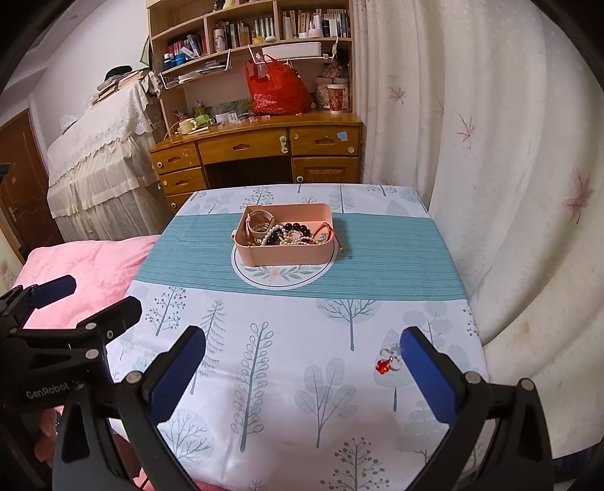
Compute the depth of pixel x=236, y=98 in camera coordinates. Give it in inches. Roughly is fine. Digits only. 50
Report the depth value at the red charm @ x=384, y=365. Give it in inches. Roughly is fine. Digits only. 11
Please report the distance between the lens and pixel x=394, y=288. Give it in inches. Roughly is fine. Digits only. 14
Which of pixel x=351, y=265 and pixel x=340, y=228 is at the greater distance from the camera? pixel x=340, y=228
